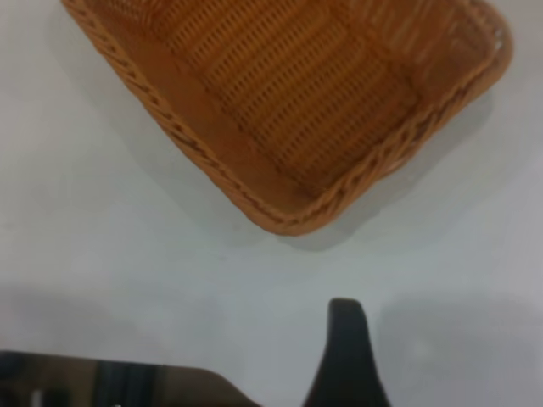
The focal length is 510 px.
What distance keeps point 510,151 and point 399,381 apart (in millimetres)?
187

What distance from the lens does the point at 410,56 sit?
38.6cm

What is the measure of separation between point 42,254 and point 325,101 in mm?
265

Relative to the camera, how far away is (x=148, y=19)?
1.461ft

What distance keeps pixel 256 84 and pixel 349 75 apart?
7.4 cm

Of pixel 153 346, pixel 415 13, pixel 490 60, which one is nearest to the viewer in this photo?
pixel 490 60

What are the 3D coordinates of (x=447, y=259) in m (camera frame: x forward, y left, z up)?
(0.378, -0.131, -0.038)

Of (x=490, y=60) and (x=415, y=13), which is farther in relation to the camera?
(x=415, y=13)

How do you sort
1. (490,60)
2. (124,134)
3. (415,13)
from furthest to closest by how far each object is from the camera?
(124,134) → (415,13) → (490,60)

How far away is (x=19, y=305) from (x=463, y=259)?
1.156 ft

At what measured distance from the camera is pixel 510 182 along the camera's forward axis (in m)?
0.381

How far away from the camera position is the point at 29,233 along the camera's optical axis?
441mm

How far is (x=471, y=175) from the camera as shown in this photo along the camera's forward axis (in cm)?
38.7

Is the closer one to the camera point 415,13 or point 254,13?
point 415,13

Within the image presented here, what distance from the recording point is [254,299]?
1.300 feet

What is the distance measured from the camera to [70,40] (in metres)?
0.467

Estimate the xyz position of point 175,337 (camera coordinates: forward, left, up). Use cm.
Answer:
(40.1, 7.1, -10.1)

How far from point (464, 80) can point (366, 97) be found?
9.9 centimetres

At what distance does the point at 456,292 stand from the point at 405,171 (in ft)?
0.316

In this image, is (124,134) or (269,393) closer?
(269,393)

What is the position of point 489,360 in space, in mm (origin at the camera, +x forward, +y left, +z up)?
(360, -154, -106)

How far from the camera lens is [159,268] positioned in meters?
0.414

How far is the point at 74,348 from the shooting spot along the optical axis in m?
0.414
